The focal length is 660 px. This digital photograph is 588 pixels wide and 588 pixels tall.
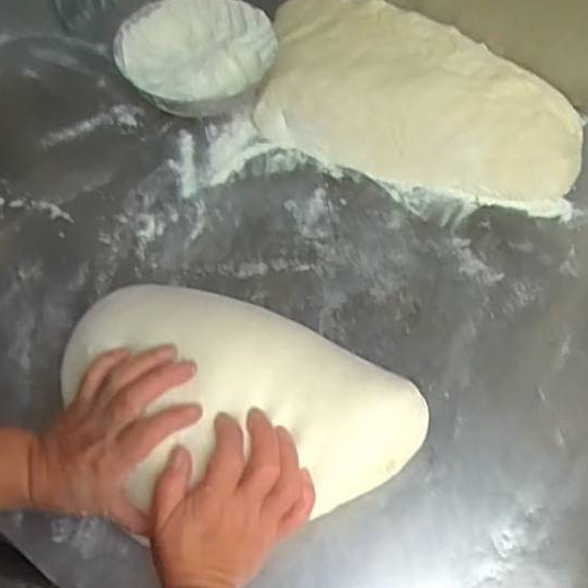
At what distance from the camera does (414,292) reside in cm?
67.0

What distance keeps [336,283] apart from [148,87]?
1.034ft

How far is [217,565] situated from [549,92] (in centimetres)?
60.9

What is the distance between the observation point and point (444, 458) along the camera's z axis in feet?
1.954

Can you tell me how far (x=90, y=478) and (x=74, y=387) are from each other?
0.079m

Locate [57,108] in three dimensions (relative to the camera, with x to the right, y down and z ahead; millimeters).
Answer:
(-295, -232, 823)

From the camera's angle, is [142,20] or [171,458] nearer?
[171,458]

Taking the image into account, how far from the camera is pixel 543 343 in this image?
63.6 centimetres

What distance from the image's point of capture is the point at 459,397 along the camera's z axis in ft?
2.033

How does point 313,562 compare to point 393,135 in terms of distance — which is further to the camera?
point 393,135

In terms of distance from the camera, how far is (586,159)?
697 mm

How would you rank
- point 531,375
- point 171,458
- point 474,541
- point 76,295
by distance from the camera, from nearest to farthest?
point 171,458, point 474,541, point 531,375, point 76,295

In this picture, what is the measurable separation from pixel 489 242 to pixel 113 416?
41.4cm

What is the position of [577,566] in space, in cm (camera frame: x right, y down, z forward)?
(23.3, 22.4, 54.9)

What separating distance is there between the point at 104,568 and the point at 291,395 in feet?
0.714

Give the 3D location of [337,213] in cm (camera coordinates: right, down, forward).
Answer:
(4.7, -8.7, 71.8)

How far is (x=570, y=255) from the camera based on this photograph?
2.191 ft

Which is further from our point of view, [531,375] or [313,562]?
[531,375]

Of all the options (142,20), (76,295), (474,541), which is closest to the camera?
(474,541)

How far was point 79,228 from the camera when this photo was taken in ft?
2.356

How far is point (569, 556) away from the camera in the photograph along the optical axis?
552 mm

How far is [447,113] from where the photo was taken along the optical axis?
0.731 m

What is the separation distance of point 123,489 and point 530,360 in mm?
385
